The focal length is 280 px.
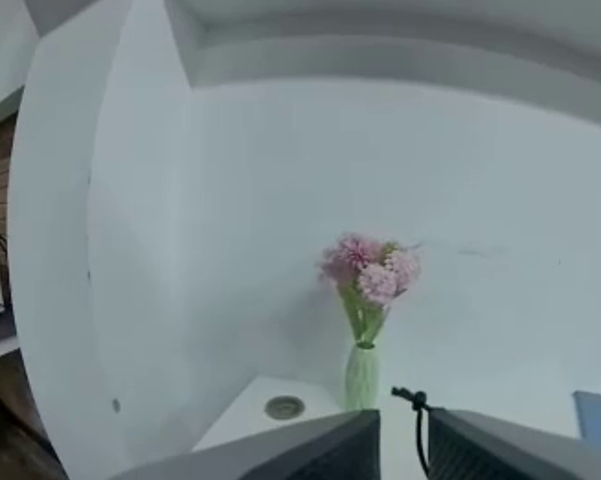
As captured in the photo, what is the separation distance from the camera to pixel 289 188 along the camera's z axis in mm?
466

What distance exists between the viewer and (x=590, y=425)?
20.2 centimetres

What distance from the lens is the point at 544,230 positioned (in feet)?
1.053

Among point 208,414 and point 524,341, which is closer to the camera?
point 524,341

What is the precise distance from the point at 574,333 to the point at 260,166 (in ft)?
2.041

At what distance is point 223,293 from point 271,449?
0.466 metres

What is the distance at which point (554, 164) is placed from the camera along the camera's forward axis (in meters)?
0.312

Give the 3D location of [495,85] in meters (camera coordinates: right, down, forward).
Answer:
(0.283, -0.262, 0.343)

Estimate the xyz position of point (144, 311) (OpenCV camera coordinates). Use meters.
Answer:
(-0.276, 0.114, 0.479)

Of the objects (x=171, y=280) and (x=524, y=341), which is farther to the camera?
(x=171, y=280)

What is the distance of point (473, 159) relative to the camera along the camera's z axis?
0.362m

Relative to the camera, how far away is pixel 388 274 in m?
0.267

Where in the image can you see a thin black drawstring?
[419, 401]

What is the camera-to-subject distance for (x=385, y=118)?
40.8 cm

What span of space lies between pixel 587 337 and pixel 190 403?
0.819 m

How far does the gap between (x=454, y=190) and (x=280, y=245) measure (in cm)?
29.4

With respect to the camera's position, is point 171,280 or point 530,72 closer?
point 530,72

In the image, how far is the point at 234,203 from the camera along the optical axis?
50.2cm
